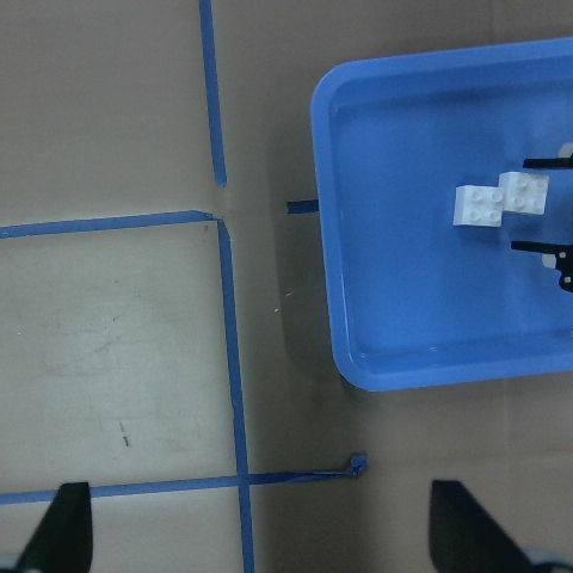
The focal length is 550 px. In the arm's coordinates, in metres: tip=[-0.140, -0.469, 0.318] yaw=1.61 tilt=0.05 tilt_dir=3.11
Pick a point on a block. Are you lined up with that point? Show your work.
Block: at (478, 203)
Where the gripper would land: (236, 331)
Offset right in the picture ≈ 0.199 m
Offset up in the picture ≈ 0.105 m
Picture right, in the arm's axes = (cos(yaw), sin(yaw)) = (cos(1.61), sin(1.61)) = (-0.039, 0.999)
Picture up, in the arm's axes = (-sin(yaw), cos(yaw)) = (-0.999, -0.039)
Move = offset right · picture right + offset up · picture up = 0.199 · (-0.039, 0.999) + 0.105 · (-0.999, -0.039) = (-0.113, 0.195) m
New position = tip + move = (-0.140, -0.469) + (-0.113, 0.195) = (-0.253, -0.274) m
Distance to move = √((-0.113)² + 0.195²) = 0.225 m
Lined up (within 0.02 m)? 0.225 ≥ 0.02, so no
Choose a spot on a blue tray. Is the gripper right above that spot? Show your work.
Blue tray: at (436, 303)
Where the gripper would land: (236, 331)
Offset right in the picture ≈ 0.174 m
Offset up in the picture ≈ 0.021 m
Picture right, in the arm's axes = (cos(yaw), sin(yaw)) = (cos(1.61), sin(1.61)) = (-0.039, 0.999)
Picture up, in the arm's axes = (-sin(yaw), cos(yaw)) = (-0.999, -0.039)
Move = offset right · picture right + offset up · picture up = 0.174 · (-0.039, 0.999) + 0.021 · (-0.999, -0.039) = (-0.028, 0.173) m
New position = tip + move = (-0.140, -0.469) + (-0.028, 0.173) = (-0.168, -0.296) m
Distance to move = √((-0.028)² + 0.173²) = 0.175 m
Lined up (within 0.02 m)? 0.175 ≥ 0.02, so no
